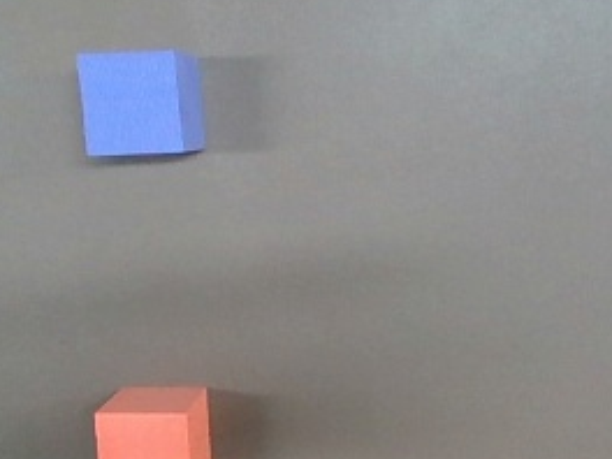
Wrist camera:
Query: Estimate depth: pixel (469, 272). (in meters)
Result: 0.614 m.
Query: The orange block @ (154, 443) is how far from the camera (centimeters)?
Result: 59.3 cm.
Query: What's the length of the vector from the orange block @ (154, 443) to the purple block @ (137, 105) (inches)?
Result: 8.5 in.
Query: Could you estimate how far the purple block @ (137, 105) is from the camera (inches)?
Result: 22.1 in.
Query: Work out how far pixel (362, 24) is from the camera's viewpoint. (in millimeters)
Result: 601 mm.
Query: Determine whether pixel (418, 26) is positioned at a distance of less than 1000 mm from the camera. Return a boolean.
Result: True
